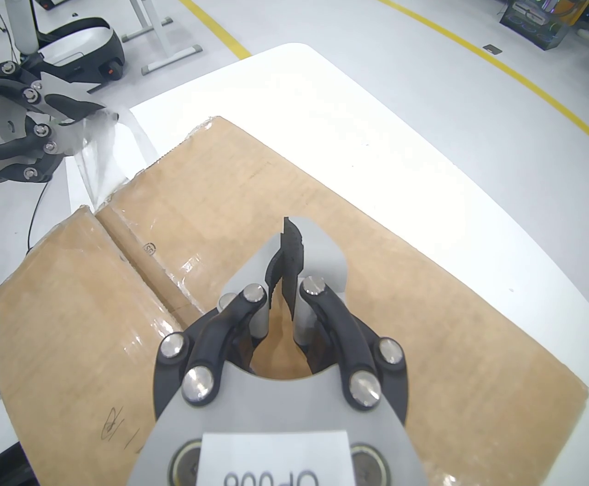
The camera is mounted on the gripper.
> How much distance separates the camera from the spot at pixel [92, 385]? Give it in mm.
111 mm
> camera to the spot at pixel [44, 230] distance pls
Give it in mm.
1116 mm
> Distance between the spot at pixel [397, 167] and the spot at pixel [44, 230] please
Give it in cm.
164.1 cm
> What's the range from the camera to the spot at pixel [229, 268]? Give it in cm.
13.3 cm
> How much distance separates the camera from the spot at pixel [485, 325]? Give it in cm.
11.0 cm
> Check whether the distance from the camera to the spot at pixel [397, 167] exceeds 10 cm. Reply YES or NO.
YES
